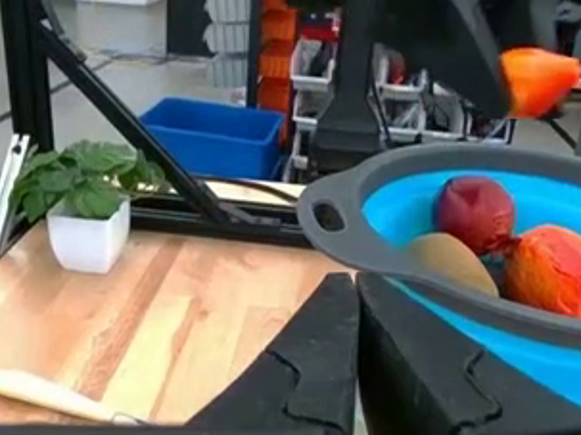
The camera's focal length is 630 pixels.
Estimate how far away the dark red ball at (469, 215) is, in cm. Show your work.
Physical span: about 4.4 cm
Endpoints: (436, 215), (512, 215)
Apparent span = 512 - 436 = 76 px
Depth = focal length * physical span / apparent span = 630 * 4.4 / 76 = 36.5 cm
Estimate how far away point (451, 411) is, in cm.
6.1
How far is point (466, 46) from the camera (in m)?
0.270
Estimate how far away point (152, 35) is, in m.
4.744
